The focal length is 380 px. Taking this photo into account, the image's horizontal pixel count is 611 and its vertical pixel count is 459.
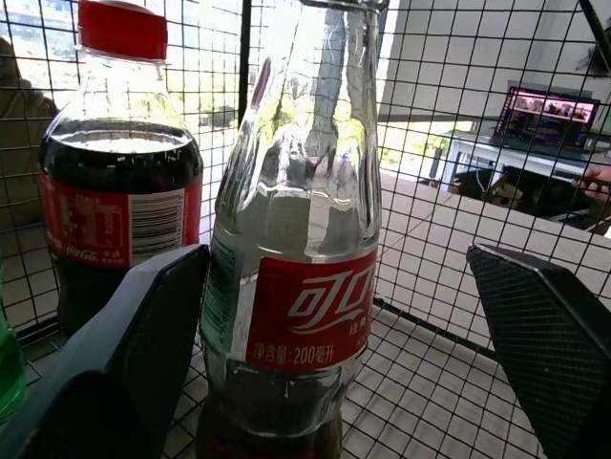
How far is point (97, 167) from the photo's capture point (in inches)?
5.12

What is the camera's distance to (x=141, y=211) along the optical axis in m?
0.138

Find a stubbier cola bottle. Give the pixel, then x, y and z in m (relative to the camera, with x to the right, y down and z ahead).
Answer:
(114, 192), at (-0.067, -0.013, 0.132)

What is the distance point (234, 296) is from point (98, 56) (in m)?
0.102

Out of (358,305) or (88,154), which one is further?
(88,154)

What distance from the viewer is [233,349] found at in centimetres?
9.8

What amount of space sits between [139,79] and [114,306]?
10.5 cm

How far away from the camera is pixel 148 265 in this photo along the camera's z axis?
0.274 feet

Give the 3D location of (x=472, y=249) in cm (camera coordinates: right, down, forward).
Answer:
(4.5, 0.5, 10.3)

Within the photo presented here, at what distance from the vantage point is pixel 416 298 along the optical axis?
0.278m

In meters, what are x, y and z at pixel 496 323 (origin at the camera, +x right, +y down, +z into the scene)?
(0.044, 0.022, 0.087)

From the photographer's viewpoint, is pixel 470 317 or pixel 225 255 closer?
pixel 225 255

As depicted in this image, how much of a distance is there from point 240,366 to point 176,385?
26 millimetres

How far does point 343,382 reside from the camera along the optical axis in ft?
0.361

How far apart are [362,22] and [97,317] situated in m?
0.085

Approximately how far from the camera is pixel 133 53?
0.134m

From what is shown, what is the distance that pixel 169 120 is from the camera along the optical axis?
0.493 feet
